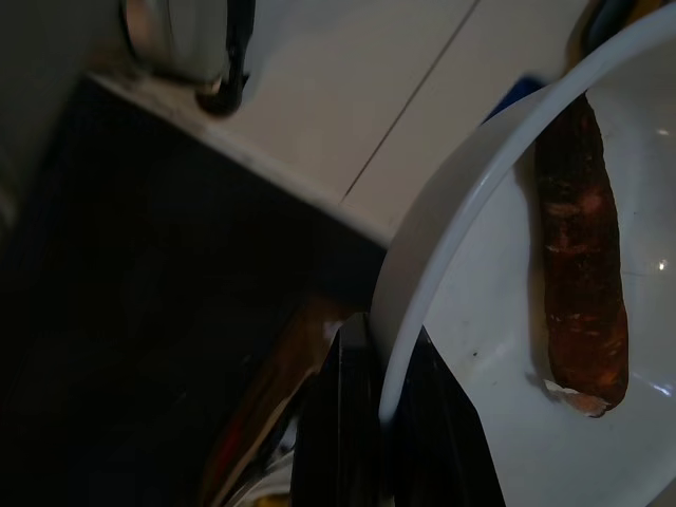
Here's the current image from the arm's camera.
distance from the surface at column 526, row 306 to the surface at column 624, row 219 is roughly 1.8 inches
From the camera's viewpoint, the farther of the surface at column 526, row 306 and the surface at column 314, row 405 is the surface at column 526, row 306.
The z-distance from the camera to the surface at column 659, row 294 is 6.0 inches.
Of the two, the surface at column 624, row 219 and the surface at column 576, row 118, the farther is the surface at column 624, row 219.
